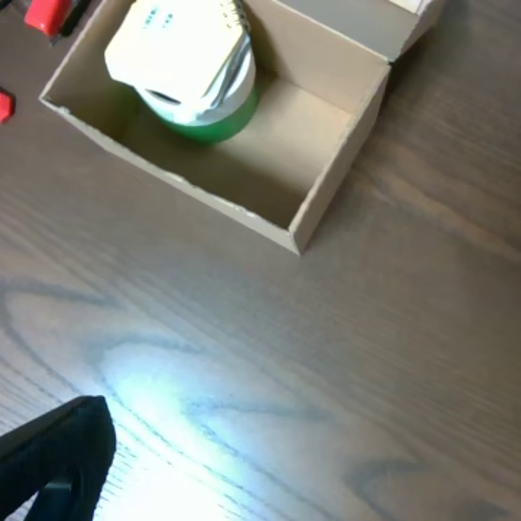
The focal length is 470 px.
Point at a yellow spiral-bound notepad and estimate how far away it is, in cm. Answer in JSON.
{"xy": [180, 36], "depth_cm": 31.0}
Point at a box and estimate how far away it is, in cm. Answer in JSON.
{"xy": [267, 175], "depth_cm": 40.0}
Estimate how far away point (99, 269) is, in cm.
38.9
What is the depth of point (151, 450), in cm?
37.2
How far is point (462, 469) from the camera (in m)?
0.374
